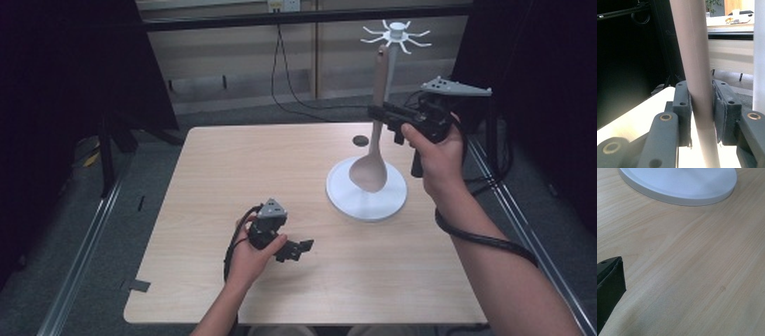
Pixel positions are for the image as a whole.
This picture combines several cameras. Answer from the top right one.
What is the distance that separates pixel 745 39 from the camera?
0.985 metres

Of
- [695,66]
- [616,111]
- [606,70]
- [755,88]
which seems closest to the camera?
[695,66]

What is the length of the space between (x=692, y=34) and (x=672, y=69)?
1669 mm

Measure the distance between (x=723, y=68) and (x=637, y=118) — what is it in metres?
1.333

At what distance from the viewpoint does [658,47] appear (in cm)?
176.2

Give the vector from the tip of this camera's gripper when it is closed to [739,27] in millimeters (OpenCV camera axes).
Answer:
(477, -480, 1141)

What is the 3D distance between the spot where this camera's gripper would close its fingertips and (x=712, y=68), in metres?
1.775

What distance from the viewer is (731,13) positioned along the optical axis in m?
1.866

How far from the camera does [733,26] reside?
4.347ft

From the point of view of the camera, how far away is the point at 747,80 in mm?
1840

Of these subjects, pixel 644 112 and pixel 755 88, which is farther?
pixel 644 112

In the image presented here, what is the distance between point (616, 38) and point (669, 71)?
25.34 inches

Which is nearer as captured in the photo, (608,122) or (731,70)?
(608,122)

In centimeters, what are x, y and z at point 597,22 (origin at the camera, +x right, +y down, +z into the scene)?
(-67.1, -49.8, 124.1)

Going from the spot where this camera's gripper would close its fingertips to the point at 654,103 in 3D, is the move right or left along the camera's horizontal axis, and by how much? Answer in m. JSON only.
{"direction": "left", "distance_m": 0.130}

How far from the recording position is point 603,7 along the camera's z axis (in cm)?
124.0

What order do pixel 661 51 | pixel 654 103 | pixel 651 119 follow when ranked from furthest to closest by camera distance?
pixel 661 51 → pixel 654 103 → pixel 651 119

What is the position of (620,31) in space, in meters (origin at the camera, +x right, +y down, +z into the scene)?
(-0.549, -0.481, 1.401)

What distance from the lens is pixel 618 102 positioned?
5.018ft

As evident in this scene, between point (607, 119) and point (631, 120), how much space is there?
1.037 metres

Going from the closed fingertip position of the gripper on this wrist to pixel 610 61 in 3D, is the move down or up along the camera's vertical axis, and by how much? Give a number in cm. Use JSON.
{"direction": "up", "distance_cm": 20.6}

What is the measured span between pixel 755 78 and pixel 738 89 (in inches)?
68.65

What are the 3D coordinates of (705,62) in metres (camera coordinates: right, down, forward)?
(0.013, -0.011, 0.080)

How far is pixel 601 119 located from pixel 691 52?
158.4cm

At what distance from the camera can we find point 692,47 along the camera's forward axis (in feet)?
0.250

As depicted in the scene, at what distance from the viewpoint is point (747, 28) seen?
120.4 cm
